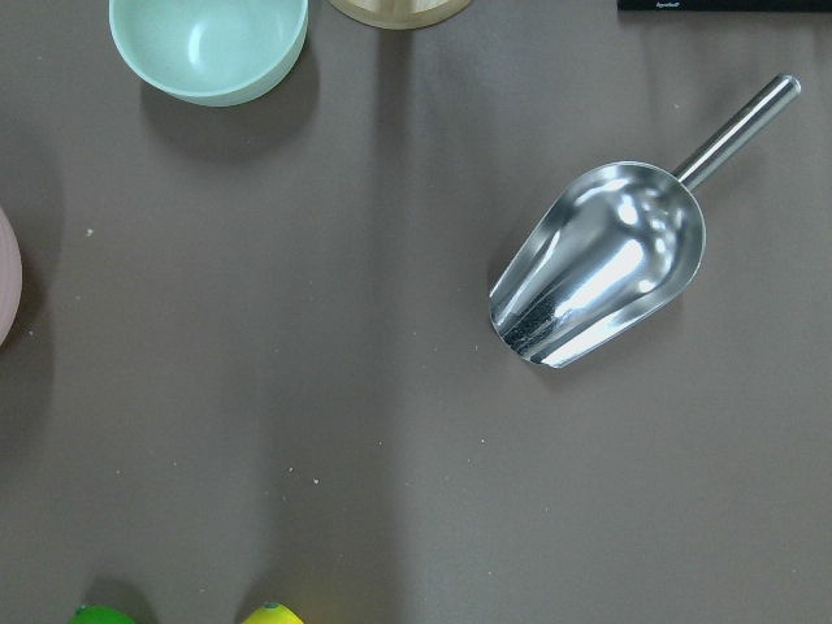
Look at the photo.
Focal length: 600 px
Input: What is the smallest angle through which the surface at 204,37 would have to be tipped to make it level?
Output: 12 deg.
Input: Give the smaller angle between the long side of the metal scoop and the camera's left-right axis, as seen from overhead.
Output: 49 deg.
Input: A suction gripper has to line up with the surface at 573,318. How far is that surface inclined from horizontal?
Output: 9 deg.
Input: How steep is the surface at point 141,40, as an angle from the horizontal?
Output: 63 deg.
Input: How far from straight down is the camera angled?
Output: 7 deg.
